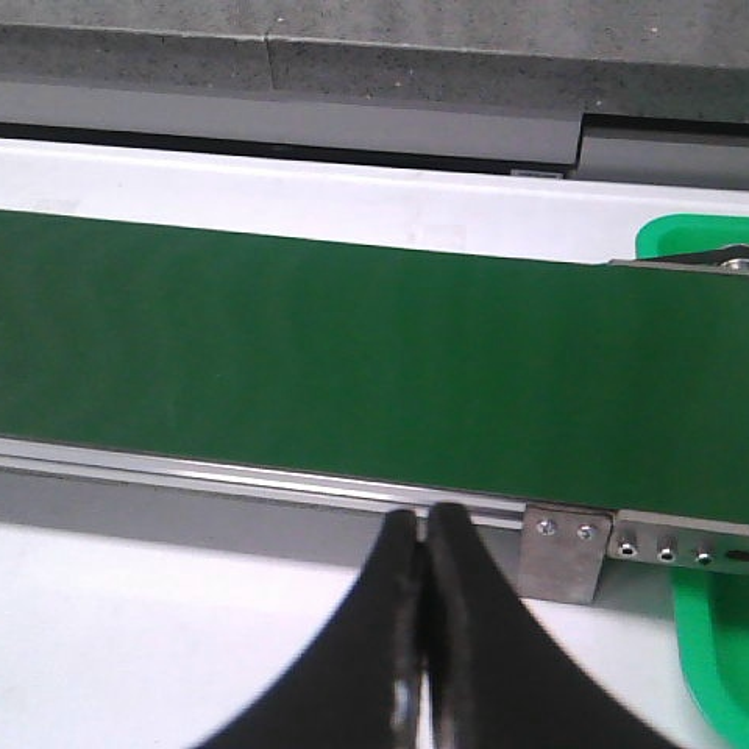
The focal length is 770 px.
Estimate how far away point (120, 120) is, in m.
0.588
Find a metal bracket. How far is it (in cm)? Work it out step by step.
Location: (562, 542)
Opposite edges: (520, 548), (602, 559)
Apparent size = sqrt((602 - 520)**2 + (559 - 548)**2) = 83 px
Actual size ~ 3.3 cm
Depth = focal length * actual size / apparent size = 770 * 3.3 / 83 = 30.6 cm
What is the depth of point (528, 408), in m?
0.327
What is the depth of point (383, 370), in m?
0.343
